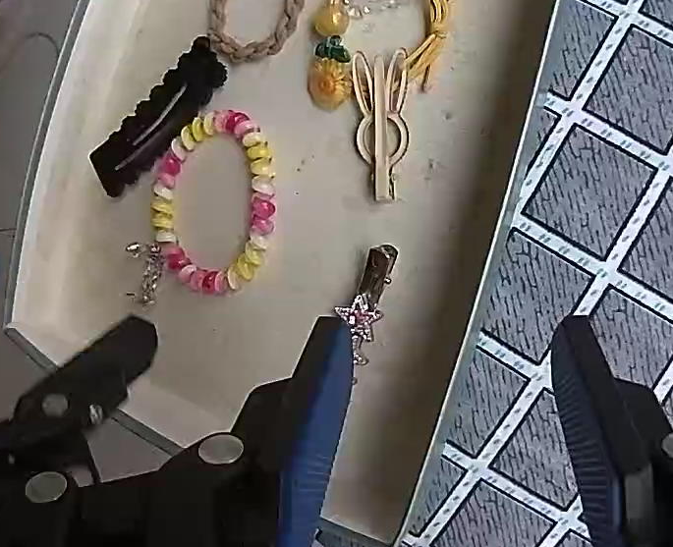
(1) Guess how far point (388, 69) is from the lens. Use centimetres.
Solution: roughly 21.1 centimeters
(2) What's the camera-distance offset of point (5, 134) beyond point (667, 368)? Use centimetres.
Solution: roughly 95.8 centimeters
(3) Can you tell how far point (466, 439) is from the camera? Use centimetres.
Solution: roughly 21.6 centimeters
